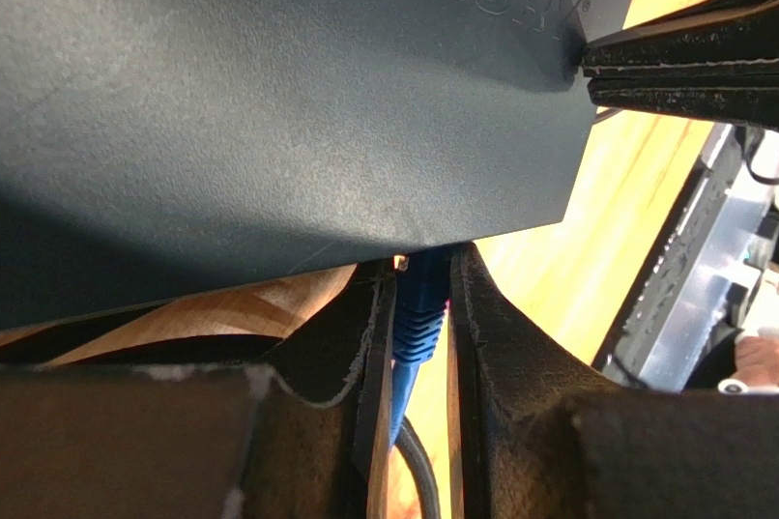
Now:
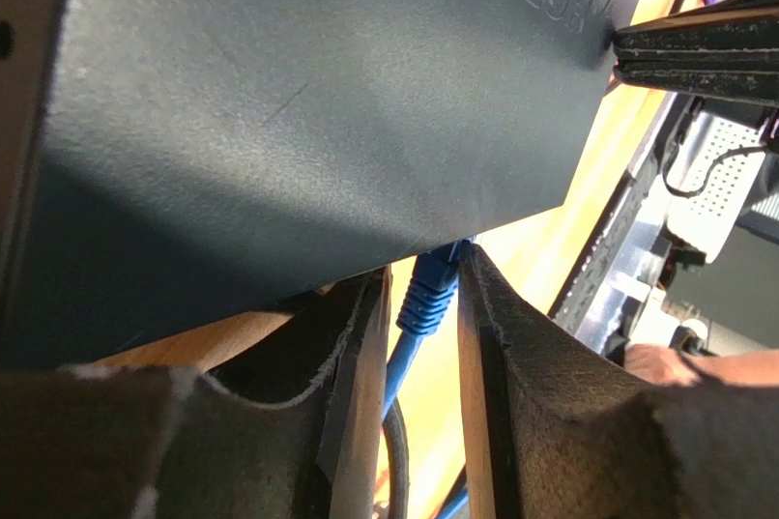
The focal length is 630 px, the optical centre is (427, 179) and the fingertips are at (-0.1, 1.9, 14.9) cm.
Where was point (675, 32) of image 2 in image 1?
[635, 45]
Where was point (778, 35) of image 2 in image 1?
[742, 44]
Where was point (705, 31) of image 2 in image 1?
[664, 43]
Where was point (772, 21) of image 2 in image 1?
[734, 28]
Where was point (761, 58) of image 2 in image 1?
[726, 72]
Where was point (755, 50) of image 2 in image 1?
[718, 63]
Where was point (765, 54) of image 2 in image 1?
[730, 67]
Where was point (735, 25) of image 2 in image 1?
[695, 35]
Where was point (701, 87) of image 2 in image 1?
[668, 107]
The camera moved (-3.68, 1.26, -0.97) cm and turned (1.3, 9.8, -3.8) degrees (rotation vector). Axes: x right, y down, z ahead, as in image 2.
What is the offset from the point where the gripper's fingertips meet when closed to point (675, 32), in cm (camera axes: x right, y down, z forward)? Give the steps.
In image 1: (635, 45)
Lens distortion: small
Without the rotation = (635, 45) rotated by (-1.3, -9.8, 3.8) degrees = (528, 75)
Parallax in x = 528 - 675 = -147 px
Pixels from centre = 528 - 427 = 101 px
Depth = (focal length × move right - pixels from centre × move ahead) / parallax = (630 × (-3.68) - 101 × (-0.97)) / (-147) = (-2318.4 - (-97.97)) / (-147) = -2220.43 / (-147) = 15.1 cm
Right of the camera = (x - centre x) × depth / focal length = (675 - 427) × 15.1 / 630 = 5.9 cm
Down from the camera = (y - centre y) × depth / focal length = (32 - 179) × 15.1 / 630 = -3.5 cm
Offset = (right, down, depth) - fingertips = (5.9, -3.5, 15.1) - (-0.1, 1.9, 14.9) = (6.0, -5.4, 0.2) cm
Between the fingers? no
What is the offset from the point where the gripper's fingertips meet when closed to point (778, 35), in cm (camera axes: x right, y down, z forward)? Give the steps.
In image 1: (742, 44)
Lens distortion: small
Without the rotation = (742, 44) rotated by (-1.3, -9.8, 3.8) degrees = (623, 84)
Parallax in x = 623 - 778 = -155 px
Pixels from centre = 623 - 427 = 196 px
Depth = (focal length × move right - pixels from centre × move ahead) / parallax = (630 × (-3.68) - 196 × (-0.97)) / (-155) = (-2318.4 - (-190.12)) / (-155) = -2128.28 / (-155) = 13.7 cm
Right of the camera = (x - centre x) × depth / focal length = (778 - 427) × 13.7 / 630 = 7.6 cm
Down from the camera = (y - centre y) × depth / focal length = (35 - 179) × 13.7 / 630 = -3.1 cm
Offset = (right, down, depth) - fingertips = (7.6, -3.1, 13.7) - (-0.1, 1.9, 14.9) = (7.7, -5.0, -1.2) cm
Between the fingers? no
